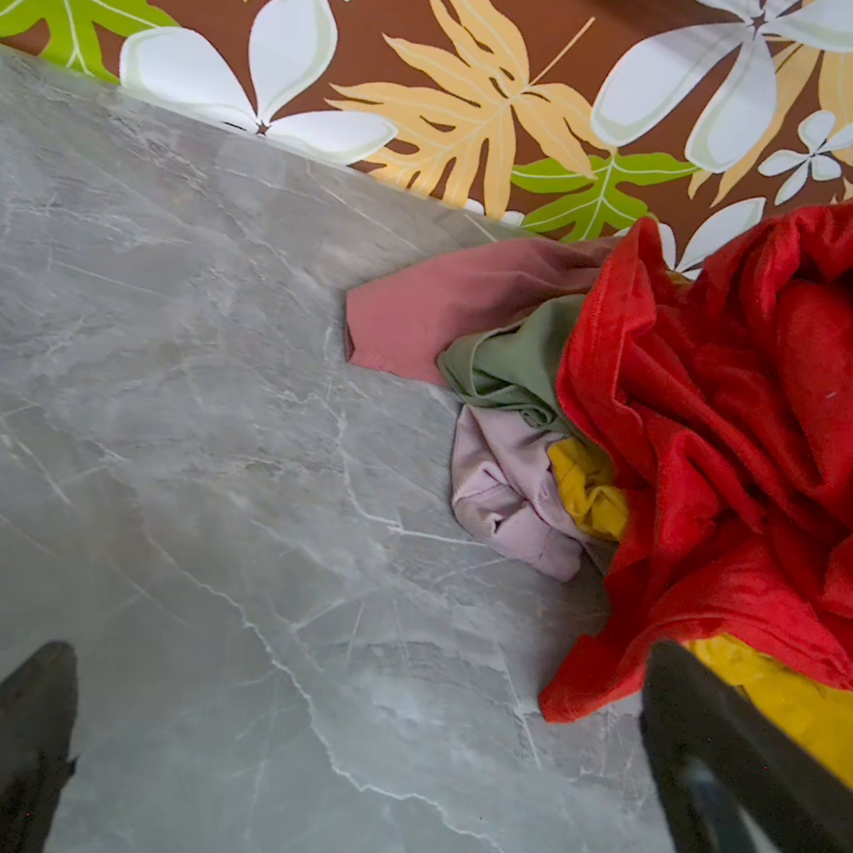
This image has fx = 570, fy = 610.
- Using the pale lilac cloth at (511, 513) as the anchor, which vertical direction in the image is the green cloth at (499, 368)? Answer up or down.
- Up.
- which way should the bright red cloth at (811, 392) move sideways to be horizontally centered in the image? one word please.
- Left.
- Is the claw left of the pale lilac cloth at (511, 513)? Yes or no?
- Yes.
- Going from the bright red cloth at (811, 392) to the green cloth at (499, 368), what are the camera-frame left/right, up/down and forward/back distances?
- Left by 11.1 centimeters, up by 0.8 centimeters and forward by 9.6 centimeters.
